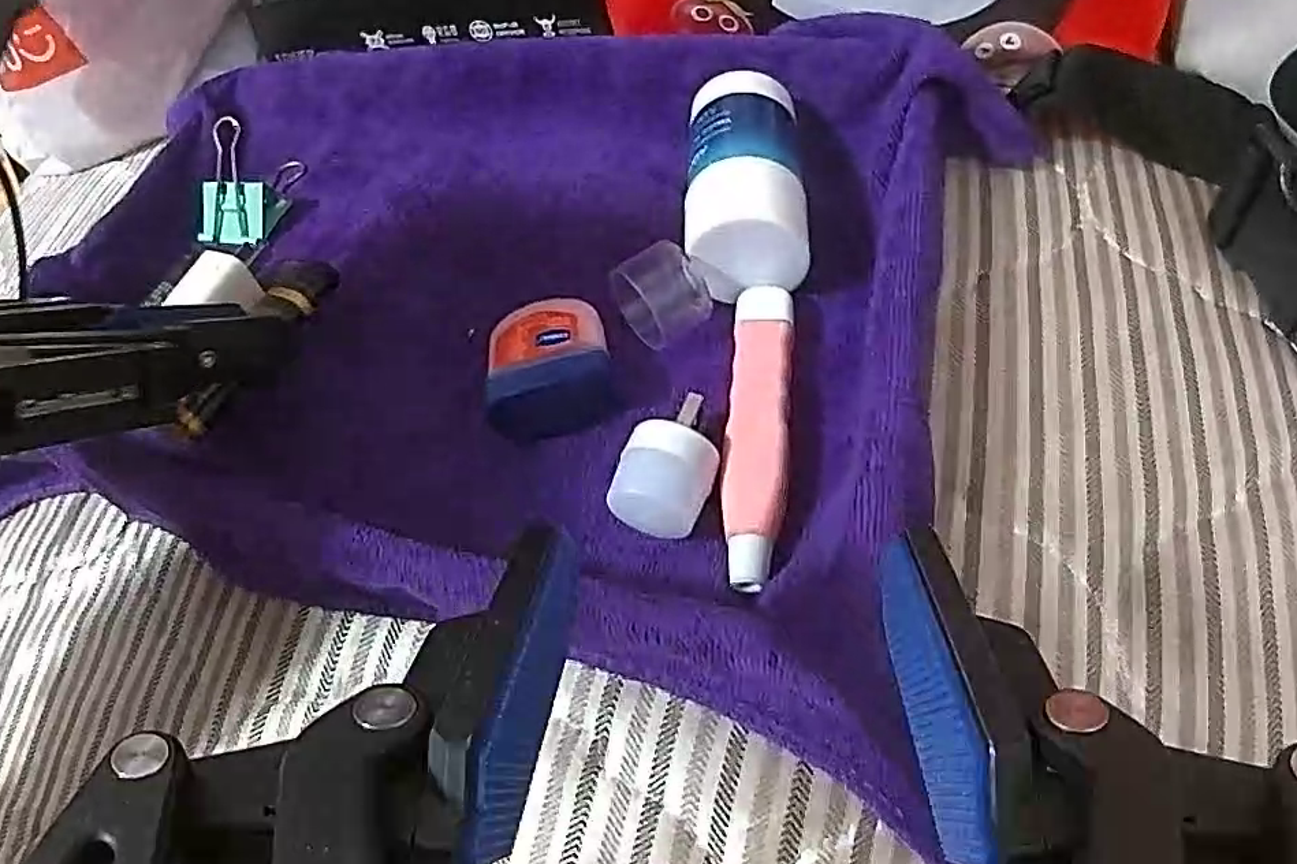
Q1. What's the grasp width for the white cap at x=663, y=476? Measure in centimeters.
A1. 2.3

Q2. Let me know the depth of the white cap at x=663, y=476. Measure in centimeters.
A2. 19.6

